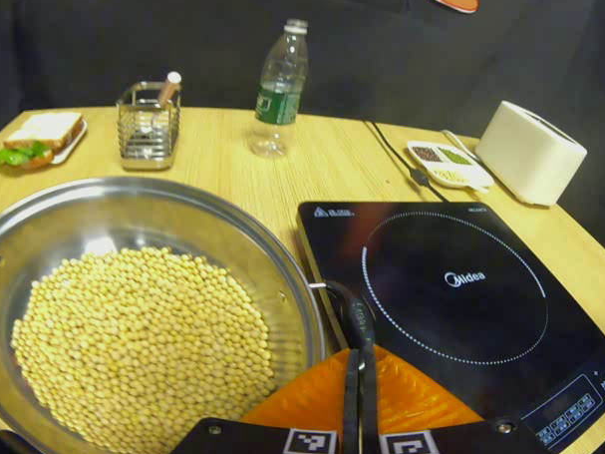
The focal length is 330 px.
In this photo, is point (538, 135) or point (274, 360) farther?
point (538, 135)

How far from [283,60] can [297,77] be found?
3.5 centimetres

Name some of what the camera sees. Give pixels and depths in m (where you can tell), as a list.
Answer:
- water bottle (280, 90)
- cable (392, 147)
- sandwich plate (41, 138)
- white toaster (529, 152): 0.470 m
- wire holder (149, 128)
- black induction cooktop (460, 294): 0.248 m

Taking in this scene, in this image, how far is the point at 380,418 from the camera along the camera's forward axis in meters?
0.086

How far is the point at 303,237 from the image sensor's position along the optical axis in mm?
289

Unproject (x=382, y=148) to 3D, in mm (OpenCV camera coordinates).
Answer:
(151, -172, 580)

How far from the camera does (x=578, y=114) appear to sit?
27.04 inches

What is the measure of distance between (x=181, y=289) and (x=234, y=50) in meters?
0.574

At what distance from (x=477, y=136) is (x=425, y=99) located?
0.270 m

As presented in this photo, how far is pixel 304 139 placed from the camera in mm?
552

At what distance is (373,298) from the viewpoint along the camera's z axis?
0.776 ft

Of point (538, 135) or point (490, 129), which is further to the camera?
point (490, 129)

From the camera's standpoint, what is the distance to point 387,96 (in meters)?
0.715

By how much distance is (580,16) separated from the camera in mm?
497

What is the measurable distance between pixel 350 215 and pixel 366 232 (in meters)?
0.029

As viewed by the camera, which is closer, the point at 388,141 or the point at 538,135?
the point at 538,135

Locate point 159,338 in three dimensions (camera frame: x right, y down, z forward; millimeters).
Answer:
(-107, 93, 204)

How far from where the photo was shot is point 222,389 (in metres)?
0.184
